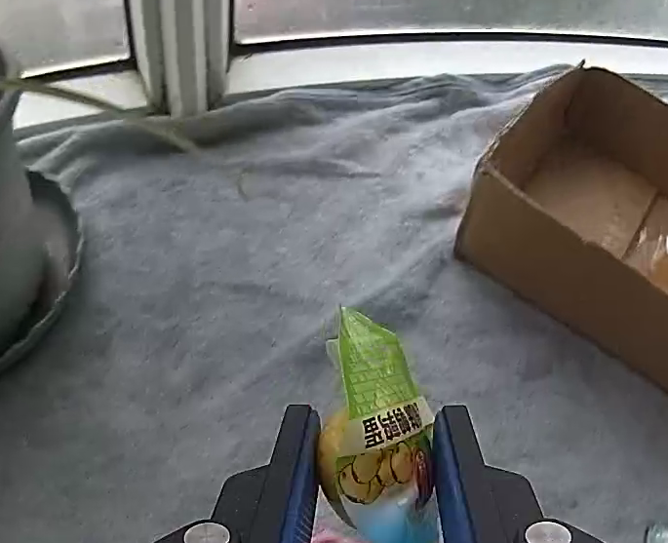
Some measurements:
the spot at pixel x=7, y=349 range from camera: 10.0 inches
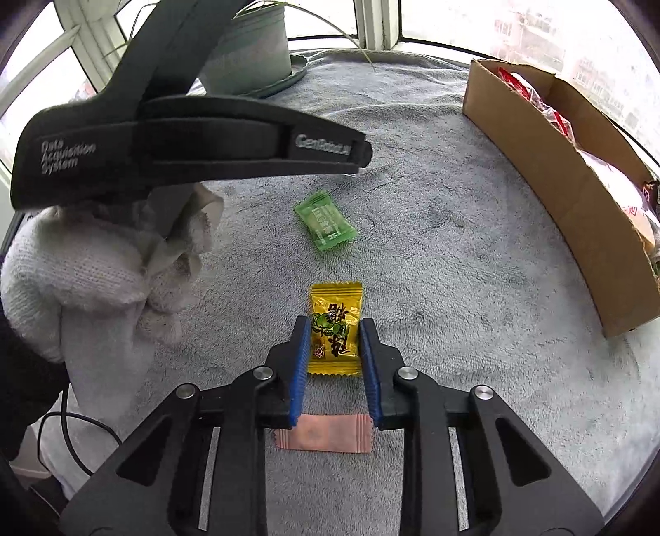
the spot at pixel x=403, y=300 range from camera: 5.1 inches
